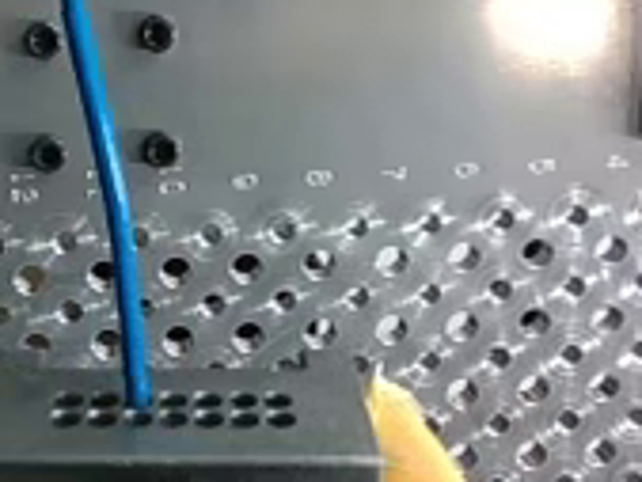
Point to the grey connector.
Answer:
[172, 434]

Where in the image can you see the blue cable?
(96,111)

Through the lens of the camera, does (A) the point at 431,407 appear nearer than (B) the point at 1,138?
No

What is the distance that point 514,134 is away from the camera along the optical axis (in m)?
0.319

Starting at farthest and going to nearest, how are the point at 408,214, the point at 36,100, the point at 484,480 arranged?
the point at 484,480
the point at 408,214
the point at 36,100

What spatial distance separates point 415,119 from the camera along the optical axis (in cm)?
31.3

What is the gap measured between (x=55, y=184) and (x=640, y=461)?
18.7 centimetres

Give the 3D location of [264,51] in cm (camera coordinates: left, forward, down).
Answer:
(1.5, 30.2, -5.0)

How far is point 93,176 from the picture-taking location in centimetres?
30.2

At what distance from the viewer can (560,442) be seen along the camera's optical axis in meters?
0.343

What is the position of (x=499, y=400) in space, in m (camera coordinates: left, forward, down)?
(-0.050, 0.337, 0.046)

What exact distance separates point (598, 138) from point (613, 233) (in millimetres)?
27

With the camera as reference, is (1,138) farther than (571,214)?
No

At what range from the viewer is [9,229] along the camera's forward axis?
302 mm

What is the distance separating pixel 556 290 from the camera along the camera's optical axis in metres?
0.331

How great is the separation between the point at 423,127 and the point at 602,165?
0.050m

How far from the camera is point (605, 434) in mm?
345

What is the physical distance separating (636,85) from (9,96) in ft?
0.546

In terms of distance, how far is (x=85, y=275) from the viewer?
1.013 feet
